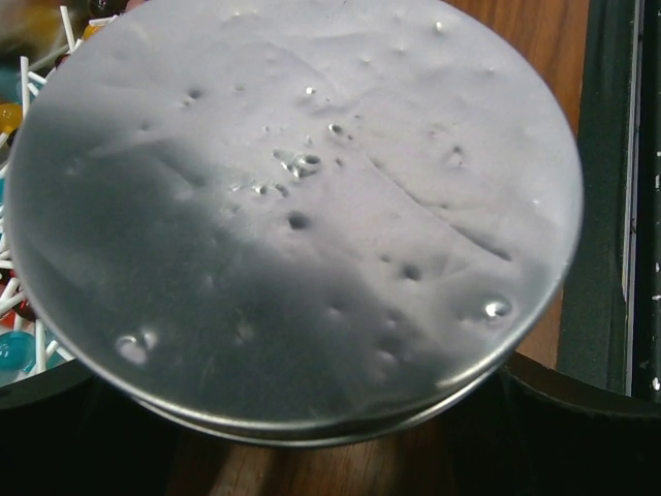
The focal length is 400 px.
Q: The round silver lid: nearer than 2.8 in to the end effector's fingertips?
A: no
